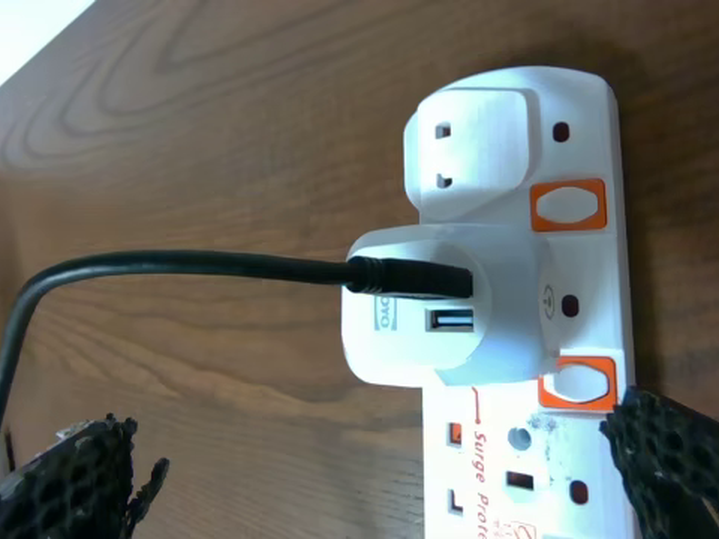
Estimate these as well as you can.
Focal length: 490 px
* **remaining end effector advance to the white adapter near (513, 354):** 34 millimeters
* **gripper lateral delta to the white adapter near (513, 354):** right by 41 millimeters
